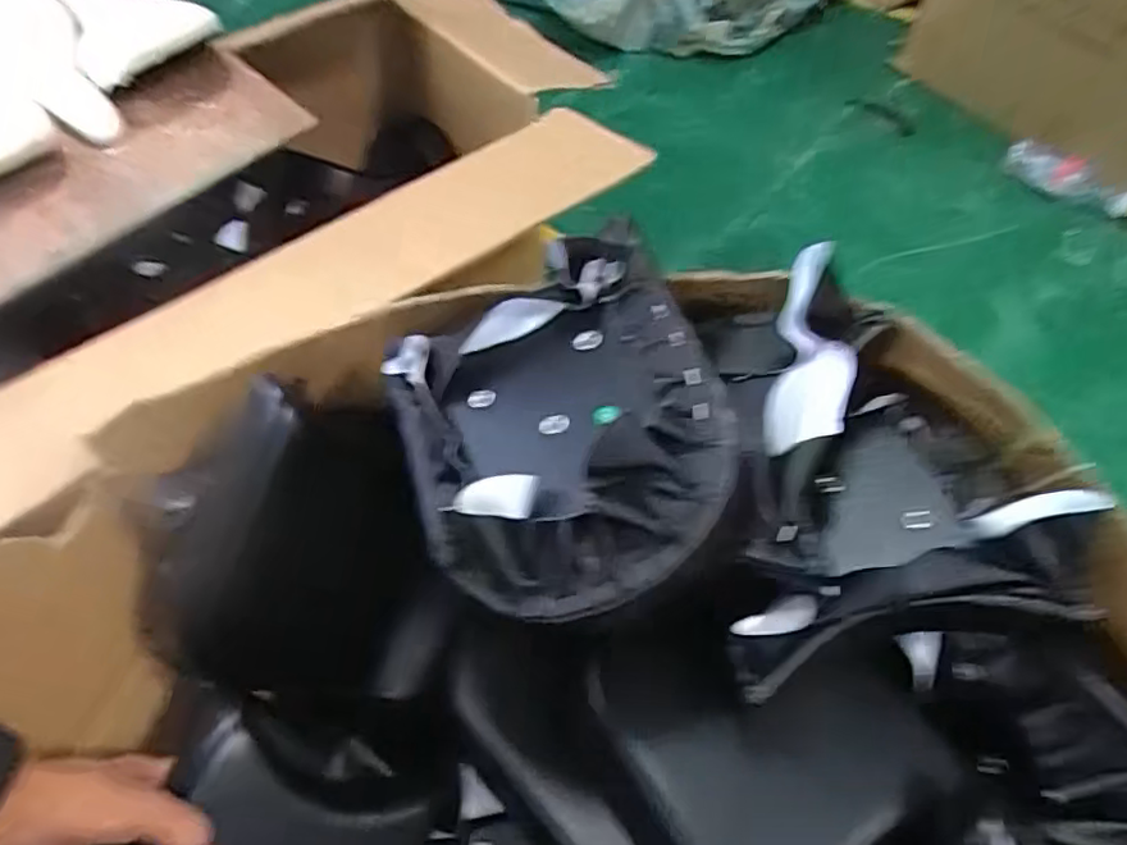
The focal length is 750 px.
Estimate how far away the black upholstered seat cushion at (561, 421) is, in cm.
40.9
